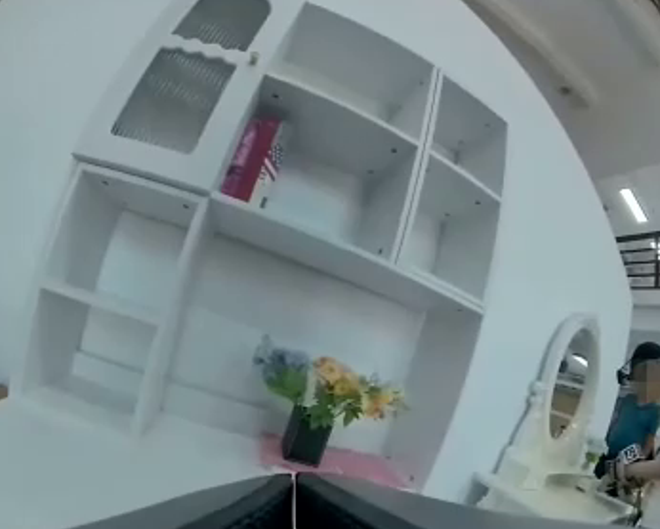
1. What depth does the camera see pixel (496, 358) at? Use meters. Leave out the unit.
1.014
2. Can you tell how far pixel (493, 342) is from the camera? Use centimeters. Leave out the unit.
101.3
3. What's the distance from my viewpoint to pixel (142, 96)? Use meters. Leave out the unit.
0.508
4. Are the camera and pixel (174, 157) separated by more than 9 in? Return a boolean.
True
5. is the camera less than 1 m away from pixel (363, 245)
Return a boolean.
True
